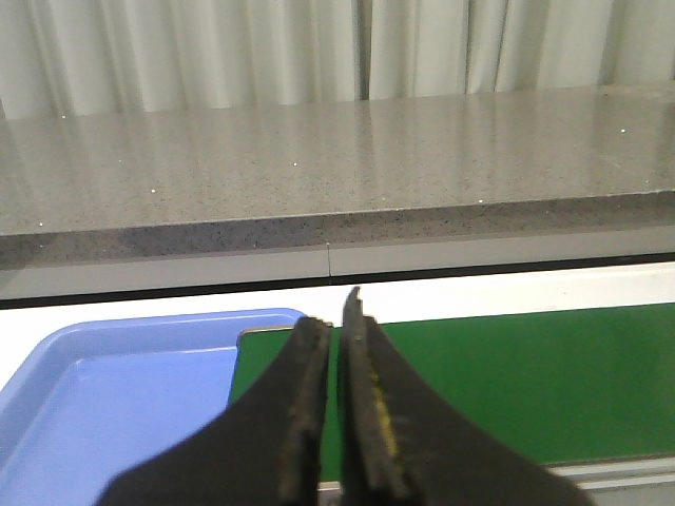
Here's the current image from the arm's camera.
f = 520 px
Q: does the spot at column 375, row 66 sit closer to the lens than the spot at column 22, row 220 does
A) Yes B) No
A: B) No
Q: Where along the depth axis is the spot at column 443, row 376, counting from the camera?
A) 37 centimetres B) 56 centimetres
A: A) 37 centimetres
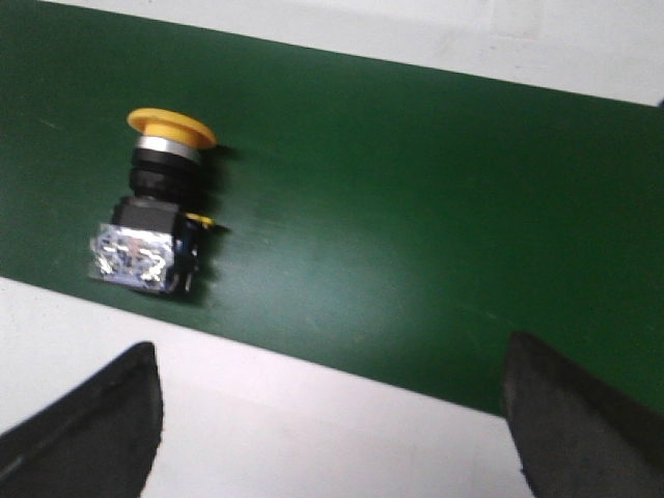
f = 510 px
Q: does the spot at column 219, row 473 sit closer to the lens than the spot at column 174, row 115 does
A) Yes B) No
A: B) No
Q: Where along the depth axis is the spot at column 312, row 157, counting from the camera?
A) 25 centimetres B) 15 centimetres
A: A) 25 centimetres
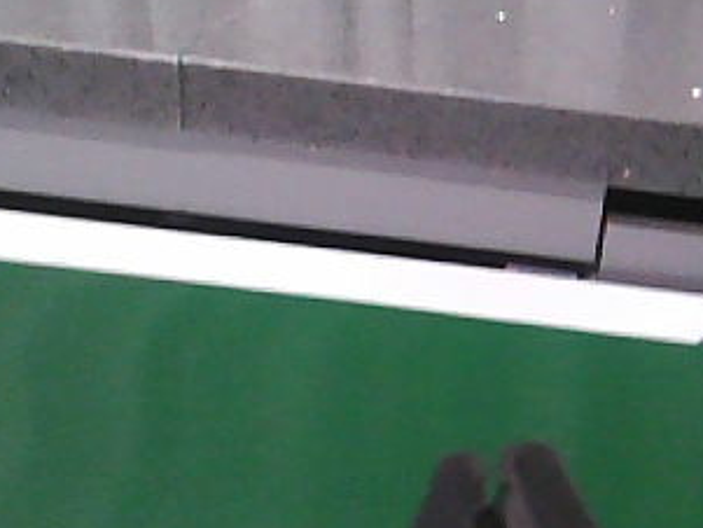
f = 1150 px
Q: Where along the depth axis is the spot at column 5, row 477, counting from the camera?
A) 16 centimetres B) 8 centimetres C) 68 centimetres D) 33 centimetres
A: D) 33 centimetres
